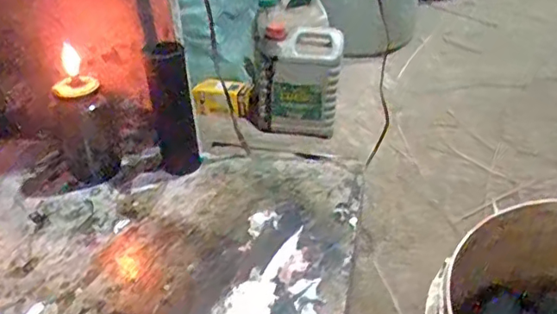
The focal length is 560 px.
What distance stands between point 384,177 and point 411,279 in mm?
238

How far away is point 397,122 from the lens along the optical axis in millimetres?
1359

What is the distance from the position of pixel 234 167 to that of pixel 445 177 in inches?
27.40

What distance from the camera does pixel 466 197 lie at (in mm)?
1284

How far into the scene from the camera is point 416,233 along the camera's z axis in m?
1.242

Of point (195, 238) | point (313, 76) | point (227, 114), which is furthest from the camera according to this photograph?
point (227, 114)

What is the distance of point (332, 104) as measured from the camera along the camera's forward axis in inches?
47.24

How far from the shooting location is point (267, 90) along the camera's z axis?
120.9 cm

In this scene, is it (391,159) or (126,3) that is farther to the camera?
(391,159)

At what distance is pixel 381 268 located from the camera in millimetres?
1192

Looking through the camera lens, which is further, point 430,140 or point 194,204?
point 430,140

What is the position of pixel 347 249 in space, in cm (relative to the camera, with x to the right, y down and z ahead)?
(7.7, 10.4, 63.4)

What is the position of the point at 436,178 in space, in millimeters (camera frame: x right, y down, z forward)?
(371, 52, 1325)

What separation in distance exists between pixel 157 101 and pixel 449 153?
819mm

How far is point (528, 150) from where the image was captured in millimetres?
1338

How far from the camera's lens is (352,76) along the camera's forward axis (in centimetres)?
148.0

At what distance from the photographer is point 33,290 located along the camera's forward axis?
0.616 m

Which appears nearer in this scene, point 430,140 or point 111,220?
point 111,220

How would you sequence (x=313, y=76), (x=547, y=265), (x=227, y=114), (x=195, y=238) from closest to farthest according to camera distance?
(x=195, y=238)
(x=547, y=265)
(x=313, y=76)
(x=227, y=114)

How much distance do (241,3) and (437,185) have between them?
24.92 inches

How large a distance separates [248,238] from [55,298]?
22.0 cm

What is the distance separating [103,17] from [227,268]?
1.195ft

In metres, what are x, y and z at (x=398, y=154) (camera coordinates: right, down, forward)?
(0.282, -0.005, 1.323)
